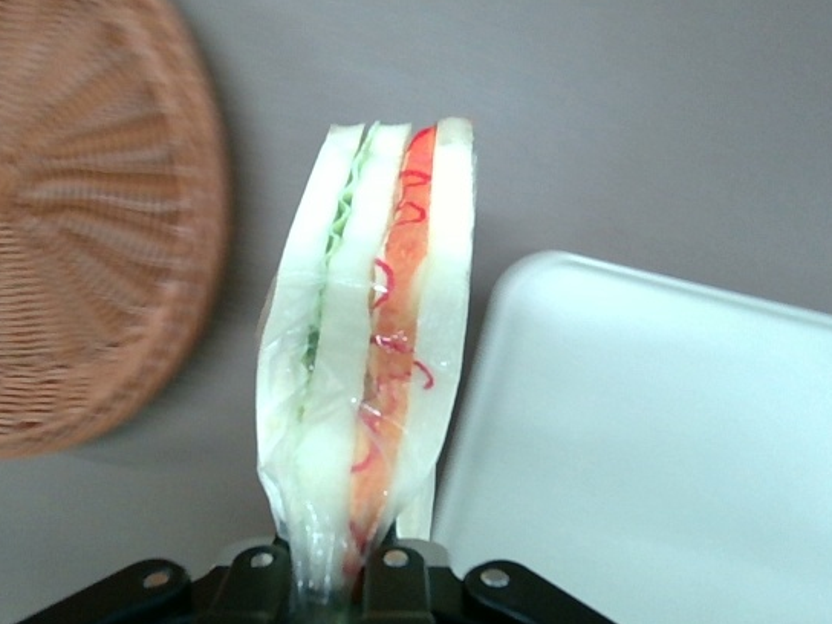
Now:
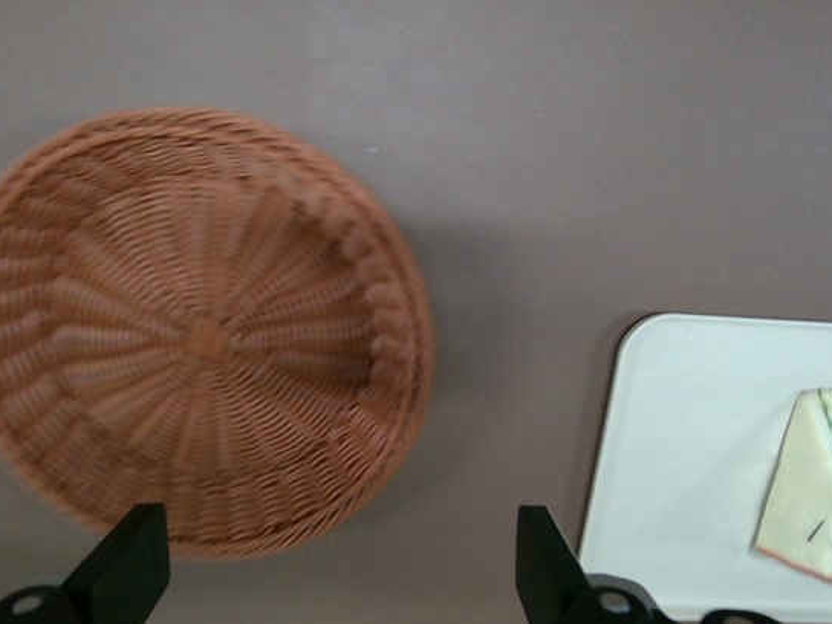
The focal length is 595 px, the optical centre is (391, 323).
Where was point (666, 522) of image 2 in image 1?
[534, 546]
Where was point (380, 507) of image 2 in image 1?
[176, 444]
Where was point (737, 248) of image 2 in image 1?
[664, 186]
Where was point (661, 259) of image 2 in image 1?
[560, 183]
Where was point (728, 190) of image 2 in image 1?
[658, 105]
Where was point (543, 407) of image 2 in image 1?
hidden
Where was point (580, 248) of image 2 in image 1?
hidden
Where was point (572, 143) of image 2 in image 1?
[458, 9]
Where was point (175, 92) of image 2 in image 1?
out of view
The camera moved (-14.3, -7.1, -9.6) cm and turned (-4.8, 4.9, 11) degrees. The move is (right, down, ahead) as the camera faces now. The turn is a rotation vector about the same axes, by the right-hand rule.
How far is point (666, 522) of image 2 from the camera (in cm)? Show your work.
In image 1: (534, 546)
Lens distortion: small
Without the rotation = (534, 546) rotated by (4.8, -4.9, -11) degrees = (512, 462)
Shift in x = 512 - 666 = -154 px
Pixels from centre = 512 - 391 = 121 px
Depth = (focal length * move right - pixels from centre * move ahead) / shift = (595 * (-14.3) - 121 * (-9.6)) / (-154) = (-8508.5 - (-1161.6)) / (-154) = -7346.9 / (-154) = 47.7 cm
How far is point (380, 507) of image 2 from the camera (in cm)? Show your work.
In image 1: (176, 444)
Lens distortion: small
Without the rotation = (176, 444) rotated by (4.8, -4.9, -11) degrees = (144, 440)
Shift in x = 144 - 380 = -236 px
Pixels from centre = 144 - 391 = -247 px
Depth = (focal length * move right - pixels from centre * move ahead) / shift = (595 * (-14.3) - (-247) * (-9.6)) / (-236) = (-8508.5 - 2371.2) / (-236) = -10879.7 / (-236) = 46.1 cm
